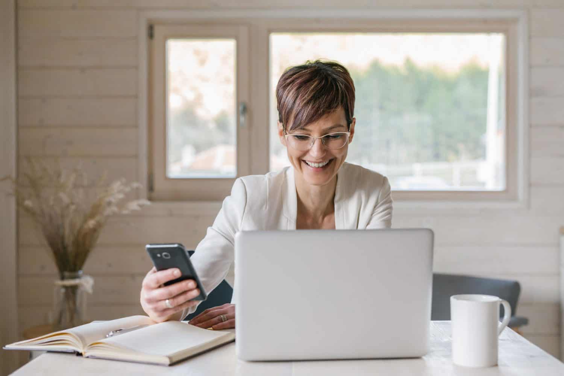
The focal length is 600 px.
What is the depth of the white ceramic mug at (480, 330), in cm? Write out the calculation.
Endpoints: (480, 294), (480, 367)
Actual size: about 12.4 cm
Apparent size = 367 - 294 = 73 px
Distance = focal length * actual size / apparent size = 600 * 12.4 / 73 = 101.9 cm
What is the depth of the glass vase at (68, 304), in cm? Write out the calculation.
Endpoints: (69, 272), (67, 328)
Actual size: about 24.2 cm
Apparent size = sqrt((69 - 67)^2 + (328 - 272)^2) = 56 px
Distance = focal length * actual size / apparent size = 600 * 24.2 / 56 = 259.3 cm
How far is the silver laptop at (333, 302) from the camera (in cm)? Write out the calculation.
Endpoints: (233, 297), (431, 293)
Actual size: about 33.4 cm
Apparent size = sqrt((431 - 233)^2 + (297 - 293)^2) = 198 px
Distance = focal length * actual size / apparent size = 600 * 33.4 / 198 = 101.2 cm
